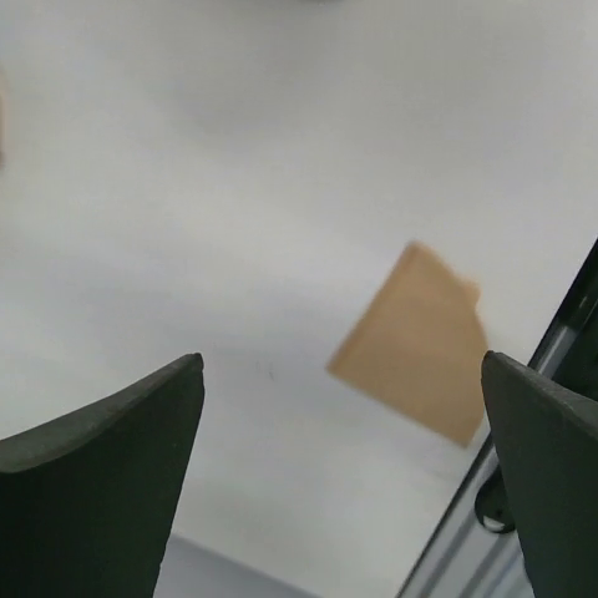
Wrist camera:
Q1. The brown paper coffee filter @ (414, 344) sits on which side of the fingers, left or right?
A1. right

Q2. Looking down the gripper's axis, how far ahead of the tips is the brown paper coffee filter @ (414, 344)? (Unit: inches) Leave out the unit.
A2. 4.4

